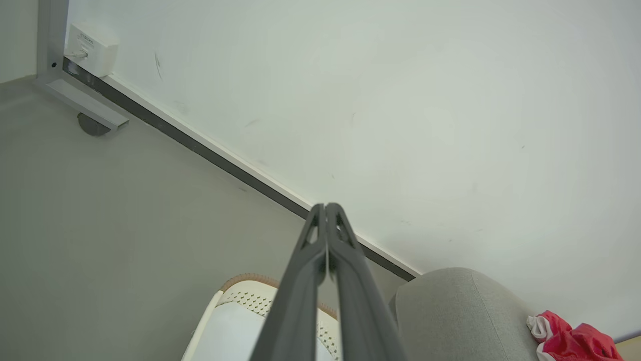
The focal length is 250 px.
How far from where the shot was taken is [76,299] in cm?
37.9

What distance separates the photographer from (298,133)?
0.67 meters

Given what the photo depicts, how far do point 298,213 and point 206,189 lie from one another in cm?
30.1

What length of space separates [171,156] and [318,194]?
0.44 meters

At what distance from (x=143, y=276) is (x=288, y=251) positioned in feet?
1.18

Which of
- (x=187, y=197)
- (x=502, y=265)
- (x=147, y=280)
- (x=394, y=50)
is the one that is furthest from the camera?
(x=502, y=265)

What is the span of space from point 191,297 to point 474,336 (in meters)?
0.58

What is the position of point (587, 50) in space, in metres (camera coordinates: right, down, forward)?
(0.583, -0.307, 0.490)

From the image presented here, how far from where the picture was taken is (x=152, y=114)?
662 mm

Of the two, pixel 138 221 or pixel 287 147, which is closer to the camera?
pixel 138 221

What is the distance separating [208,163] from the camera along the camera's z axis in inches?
29.20

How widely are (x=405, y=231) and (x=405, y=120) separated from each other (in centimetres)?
39.9

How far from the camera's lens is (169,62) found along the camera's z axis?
0.59 meters

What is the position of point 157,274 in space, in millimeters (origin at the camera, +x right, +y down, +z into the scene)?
(-323, 166, 477)

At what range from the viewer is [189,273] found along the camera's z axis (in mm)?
516

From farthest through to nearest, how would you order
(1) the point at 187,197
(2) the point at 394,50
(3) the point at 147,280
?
1. (1) the point at 187,197
2. (2) the point at 394,50
3. (3) the point at 147,280

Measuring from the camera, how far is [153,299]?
44.8 centimetres

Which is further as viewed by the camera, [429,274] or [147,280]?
[429,274]

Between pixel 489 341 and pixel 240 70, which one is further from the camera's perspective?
pixel 240 70

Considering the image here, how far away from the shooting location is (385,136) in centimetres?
65.2

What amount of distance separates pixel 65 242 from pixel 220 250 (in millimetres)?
282

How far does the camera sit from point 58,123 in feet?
1.73

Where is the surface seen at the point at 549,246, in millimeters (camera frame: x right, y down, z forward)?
(798, 193, 816)
